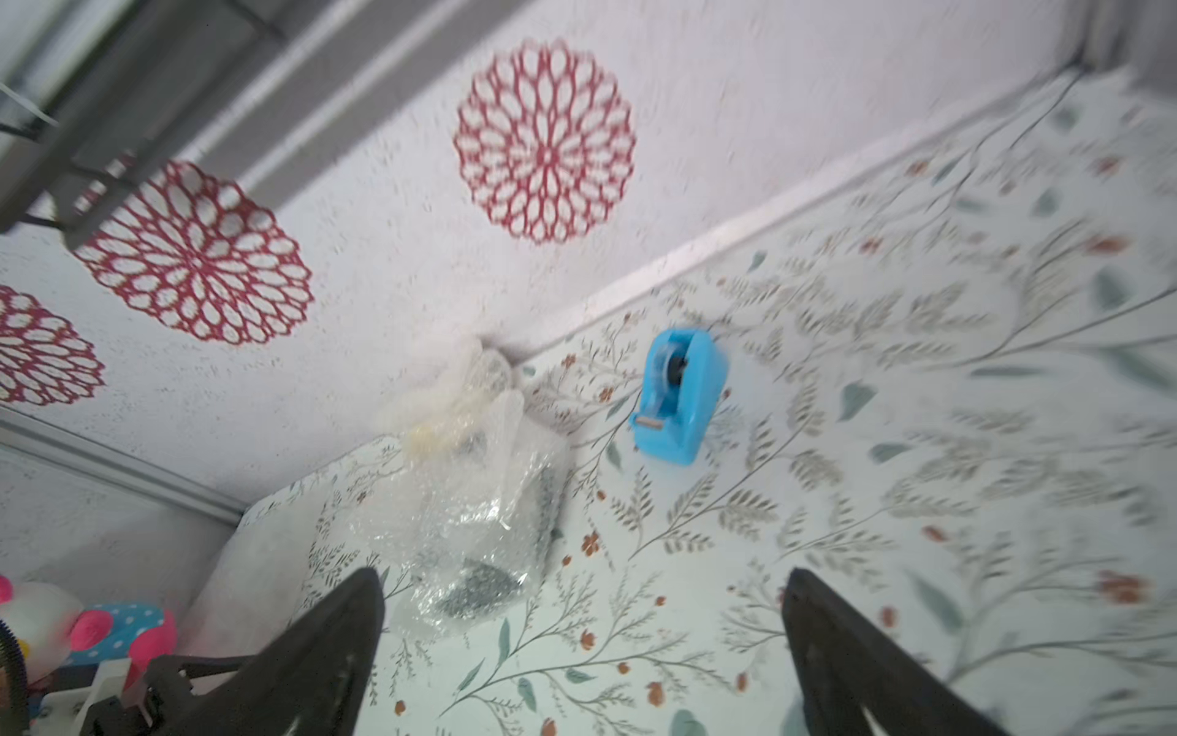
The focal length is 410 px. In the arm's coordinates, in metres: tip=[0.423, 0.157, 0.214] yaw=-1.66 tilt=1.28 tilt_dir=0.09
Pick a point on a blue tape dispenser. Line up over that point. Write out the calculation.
Blue tape dispenser: at (684, 379)
Going straight down, the gripper lands at: (785, 705)
Gap right in the image ~ -0.007 m
Gap up in the image ~ 0.188 m
Image right, in the arm's axes = (cos(yaw), sin(yaw)) = (cos(-1.66), sin(-1.66)) = (-0.089, -0.996)
Image up, in the arm's axes = (-sin(yaw), cos(yaw)) = (0.996, -0.089)
Move = gap right * image right + gap up * image up = -0.007 * (-0.089, -0.996) + 0.188 * (0.996, -0.089) = (0.188, -0.010) m
Target = tip + move = (0.423, 0.157) + (0.188, -0.010) = (0.611, 0.147) m
Length of the move = sqrt(0.188**2 + (-0.010)**2) = 0.188 m
Already lined up (within 0.02 m)? 0.188 >= 0.02, so no
